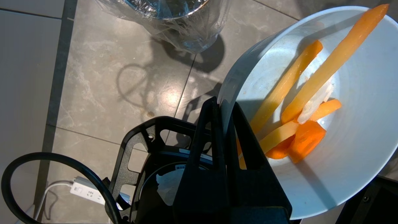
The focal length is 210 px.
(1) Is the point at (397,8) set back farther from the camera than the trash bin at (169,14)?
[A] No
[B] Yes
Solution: B
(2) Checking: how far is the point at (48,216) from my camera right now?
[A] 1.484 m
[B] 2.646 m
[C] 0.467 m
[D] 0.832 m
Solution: D
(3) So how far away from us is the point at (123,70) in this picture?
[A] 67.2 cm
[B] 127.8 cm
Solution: A
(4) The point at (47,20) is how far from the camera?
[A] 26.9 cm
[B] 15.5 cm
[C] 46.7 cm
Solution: C
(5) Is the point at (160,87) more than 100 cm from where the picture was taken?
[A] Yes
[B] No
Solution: B
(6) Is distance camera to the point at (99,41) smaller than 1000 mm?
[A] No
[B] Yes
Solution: B
